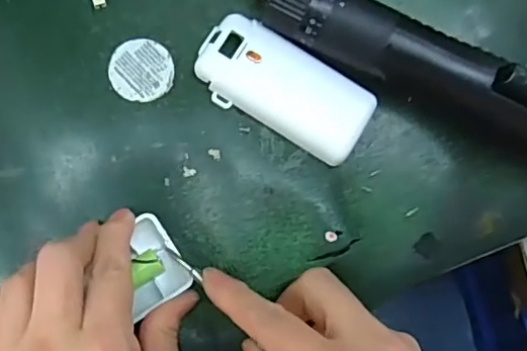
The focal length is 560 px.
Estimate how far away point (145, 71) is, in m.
0.298
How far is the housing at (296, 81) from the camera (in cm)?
29.8
